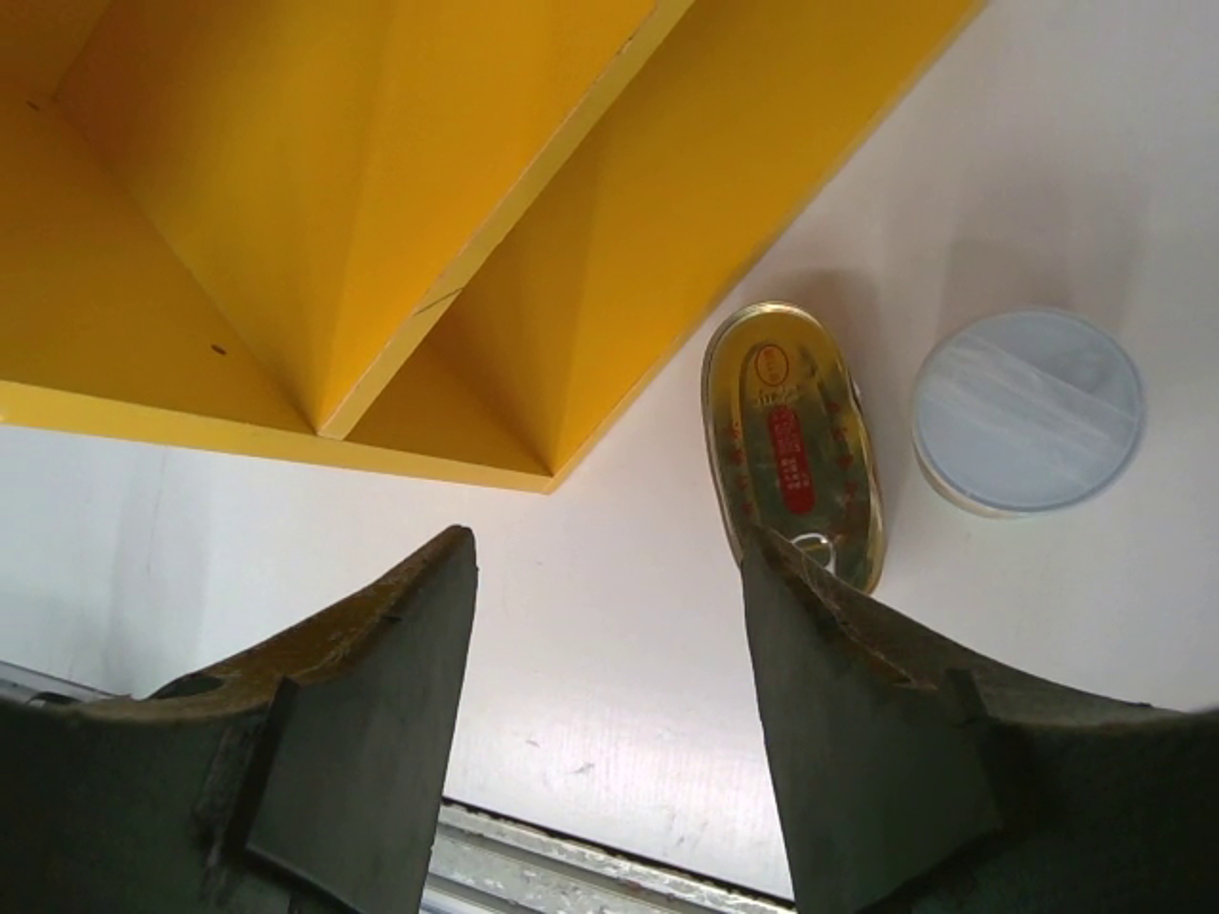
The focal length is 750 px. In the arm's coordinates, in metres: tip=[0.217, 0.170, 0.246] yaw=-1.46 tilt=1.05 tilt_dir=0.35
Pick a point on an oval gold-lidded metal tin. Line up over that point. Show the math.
Oval gold-lidded metal tin: at (789, 448)
Where the gripper would land: (788, 538)
Error right in the picture ≈ 0.007 m
Error up in the picture ≈ 0.041 m
Picture right, in the arm's axes = (cos(yaw), sin(yaw)) = (cos(-1.46), sin(-1.46)) = (0.111, -0.994)
Picture up, in the arm's axes = (-sin(yaw), cos(yaw)) = (0.994, 0.111)
Move = error right * picture right + error up * picture up = 0.007 * (0.111, -0.994) + 0.041 * (0.994, 0.111) = (0.042, -0.002) m
Target = tip + move = (0.217, 0.170) + (0.042, -0.002) = (0.259, 0.168) m
Length of the move = sqrt(0.042^2 + (-0.002)^2) = 0.042 m
Lined up before moving (within 0.02 m)? 0.042 >= 0.02, so no
